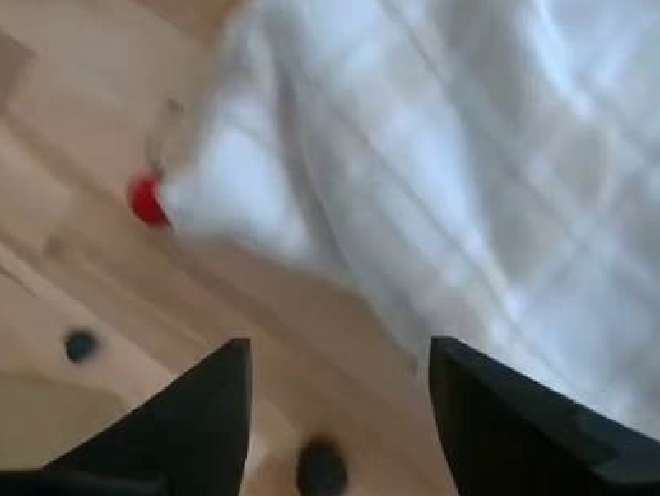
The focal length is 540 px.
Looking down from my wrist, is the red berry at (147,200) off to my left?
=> yes
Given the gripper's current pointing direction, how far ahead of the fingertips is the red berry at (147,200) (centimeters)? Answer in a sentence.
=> The forward distance from the fingertips along the gripper's axis to the red berry at (147,200) is 12.1 centimeters.
